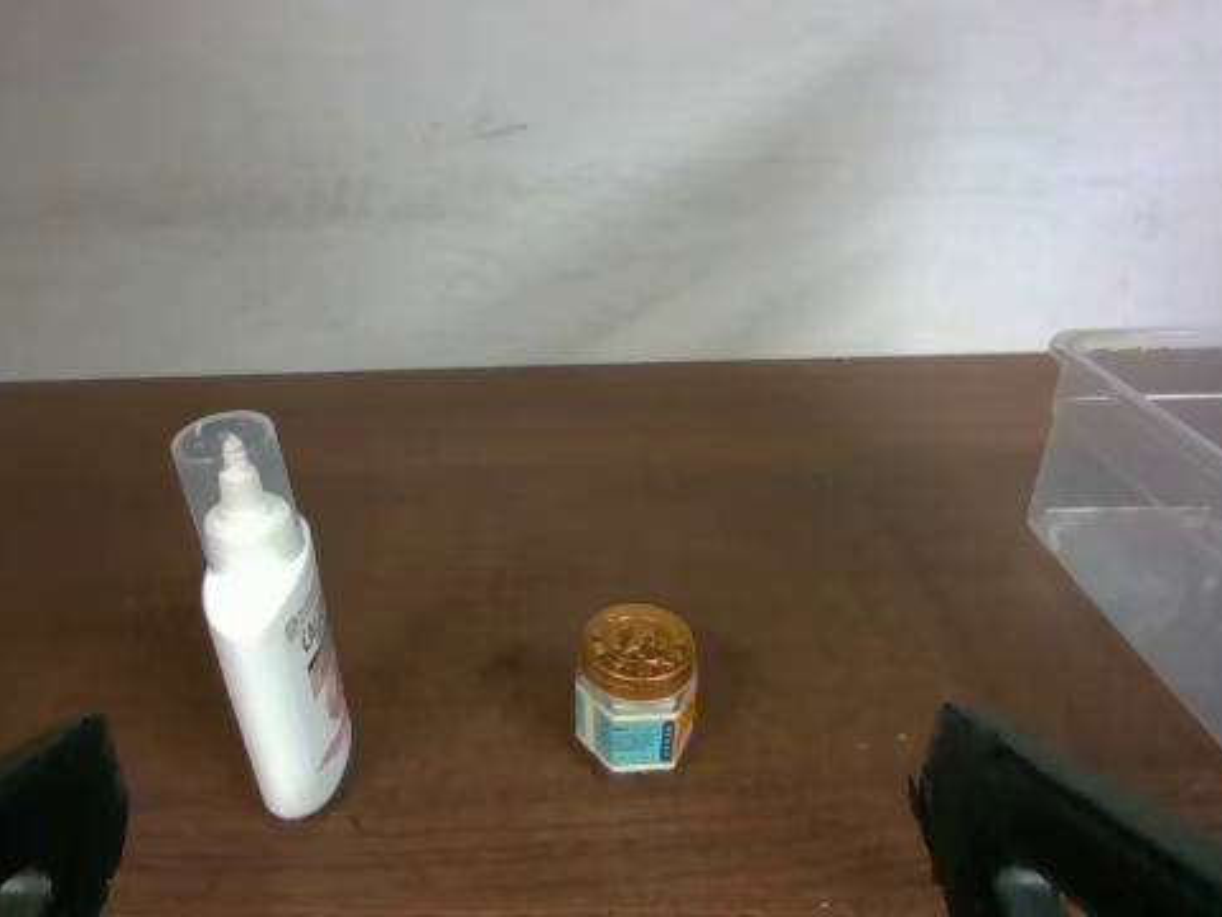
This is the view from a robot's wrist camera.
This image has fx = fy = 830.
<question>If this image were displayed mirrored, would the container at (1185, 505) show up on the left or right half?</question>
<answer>left</answer>
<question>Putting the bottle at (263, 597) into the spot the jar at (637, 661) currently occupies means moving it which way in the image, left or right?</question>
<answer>right</answer>
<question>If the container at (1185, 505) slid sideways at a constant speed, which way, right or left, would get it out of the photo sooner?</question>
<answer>right</answer>
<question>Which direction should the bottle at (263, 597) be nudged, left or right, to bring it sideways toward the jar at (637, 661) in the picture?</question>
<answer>right</answer>
